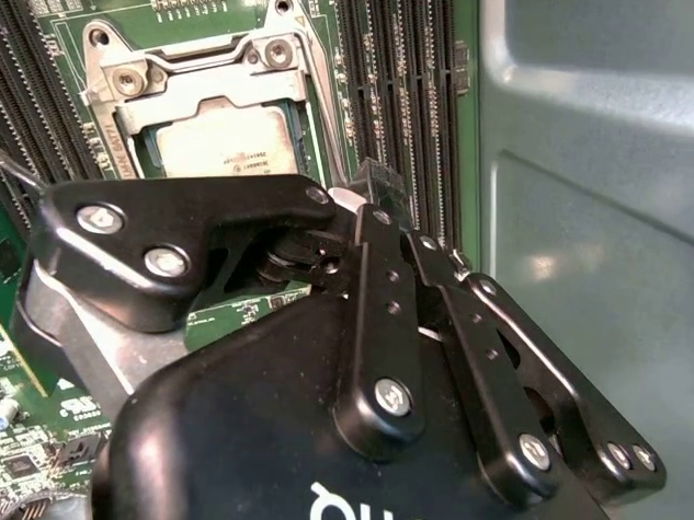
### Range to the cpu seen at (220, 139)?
About 6 inches.

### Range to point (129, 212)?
About 3 inches.

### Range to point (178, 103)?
About 5 inches.

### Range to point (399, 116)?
About 6 inches.

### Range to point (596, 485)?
About 3 inches.

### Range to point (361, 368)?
About 3 inches.

